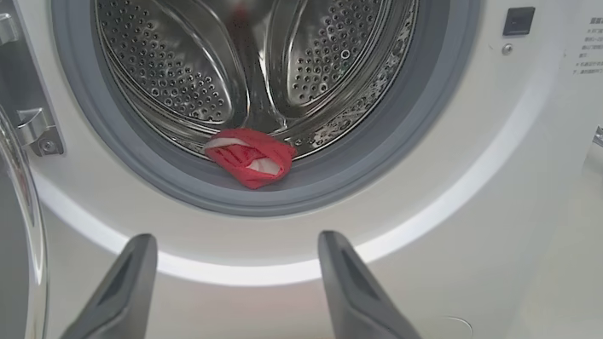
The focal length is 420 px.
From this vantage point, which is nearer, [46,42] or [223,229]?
[46,42]

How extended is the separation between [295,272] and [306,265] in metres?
0.014

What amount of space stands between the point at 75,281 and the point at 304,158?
258 millimetres

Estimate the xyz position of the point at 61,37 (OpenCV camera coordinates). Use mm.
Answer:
(-170, -96, 277)

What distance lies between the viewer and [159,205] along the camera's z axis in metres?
0.367

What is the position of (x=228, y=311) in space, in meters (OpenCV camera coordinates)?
(-0.078, 0.152, 0.430)

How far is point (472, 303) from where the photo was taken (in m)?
0.486

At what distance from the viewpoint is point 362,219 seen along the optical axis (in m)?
0.409

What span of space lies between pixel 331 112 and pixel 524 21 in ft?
0.547

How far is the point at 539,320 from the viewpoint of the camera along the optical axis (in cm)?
74.7

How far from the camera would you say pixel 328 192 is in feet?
1.262

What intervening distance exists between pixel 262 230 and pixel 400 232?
0.134 m

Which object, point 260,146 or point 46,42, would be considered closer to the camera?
point 46,42

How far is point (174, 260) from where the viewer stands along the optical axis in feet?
1.265

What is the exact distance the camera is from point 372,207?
0.403 metres

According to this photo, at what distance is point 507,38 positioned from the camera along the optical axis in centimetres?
33.4

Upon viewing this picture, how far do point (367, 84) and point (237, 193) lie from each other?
160 mm

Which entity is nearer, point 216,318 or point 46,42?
point 46,42

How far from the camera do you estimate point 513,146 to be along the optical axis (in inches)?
14.93

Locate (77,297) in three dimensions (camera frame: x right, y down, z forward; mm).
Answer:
(-227, 131, 383)

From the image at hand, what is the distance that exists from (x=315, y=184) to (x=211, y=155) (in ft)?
0.324
